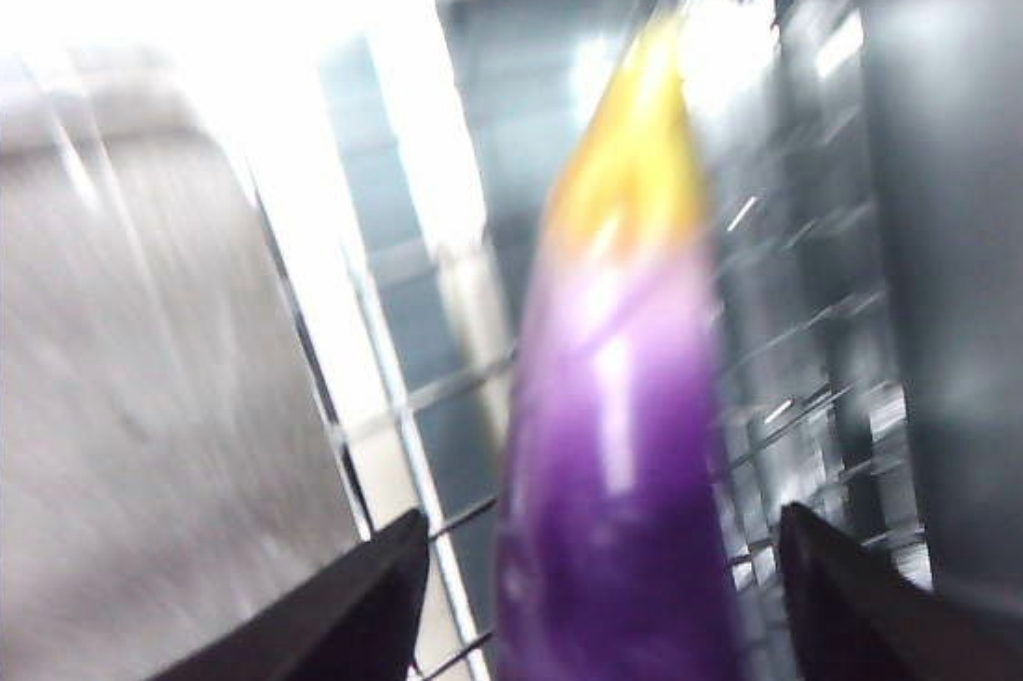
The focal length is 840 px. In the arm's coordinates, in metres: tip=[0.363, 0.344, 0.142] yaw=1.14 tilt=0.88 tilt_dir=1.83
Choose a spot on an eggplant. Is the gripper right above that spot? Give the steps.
Eggplant: pixel (618, 661)
Spot straight below the gripper: (609, 533)
Error right in the image ≈ 0.000 m
Error up in the image ≈ -0.017 m
Image right, in the arm's axes = (cos(yaw), sin(yaw)) = (cos(1.14), sin(1.14)) = (0.418, 0.909)
Image up, in the arm's axes = (-sin(yaw), cos(yaw)) = (-0.909, 0.418)
Move = error right · image right + error up · image up = 0.000 · (0.418, 0.909) + (-0.017) · (-0.909, 0.418) = (0.015, -0.007) m
Target = tip + move = (0.363, 0.344) + (0.015, -0.007) = (0.378, 0.337) m
Distance to move = √(0.015² + (-0.007)²) = 0.017 m
Lined up (within 0.02 m)? 0.017 < 0.02, so yes
